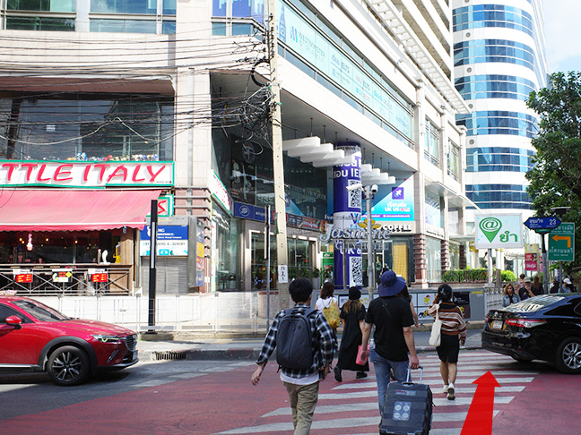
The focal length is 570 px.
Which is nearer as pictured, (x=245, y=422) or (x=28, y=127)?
(x=245, y=422)

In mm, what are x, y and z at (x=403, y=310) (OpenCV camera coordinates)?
(1258, 1029, 6323)

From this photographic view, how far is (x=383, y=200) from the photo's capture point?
43128 millimetres

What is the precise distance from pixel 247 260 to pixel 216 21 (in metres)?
11.9

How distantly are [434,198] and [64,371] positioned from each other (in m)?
43.7

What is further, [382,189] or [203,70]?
[382,189]

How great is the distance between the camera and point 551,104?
26.5 m

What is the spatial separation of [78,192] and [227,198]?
7.19 metres

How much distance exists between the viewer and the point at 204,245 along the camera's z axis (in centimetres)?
2243

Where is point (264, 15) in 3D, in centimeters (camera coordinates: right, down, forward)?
(-110, -848, 2433)

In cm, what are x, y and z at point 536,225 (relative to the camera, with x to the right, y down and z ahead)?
(777, 24, 1792)

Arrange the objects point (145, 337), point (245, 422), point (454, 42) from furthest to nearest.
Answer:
point (454, 42), point (145, 337), point (245, 422)

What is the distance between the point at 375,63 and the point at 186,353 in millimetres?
27373

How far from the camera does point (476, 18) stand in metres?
72.3

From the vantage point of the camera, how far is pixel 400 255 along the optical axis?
43231 millimetres

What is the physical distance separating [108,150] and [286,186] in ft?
42.1

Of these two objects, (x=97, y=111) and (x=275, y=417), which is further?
(x=97, y=111)

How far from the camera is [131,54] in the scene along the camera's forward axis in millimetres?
22798

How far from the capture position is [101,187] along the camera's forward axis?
22.4 meters

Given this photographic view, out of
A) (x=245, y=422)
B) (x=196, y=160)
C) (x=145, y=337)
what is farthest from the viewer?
(x=196, y=160)

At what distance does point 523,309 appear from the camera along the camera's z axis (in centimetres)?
1096

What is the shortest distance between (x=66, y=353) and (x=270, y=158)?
2264 cm

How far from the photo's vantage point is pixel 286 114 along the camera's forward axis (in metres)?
29.5
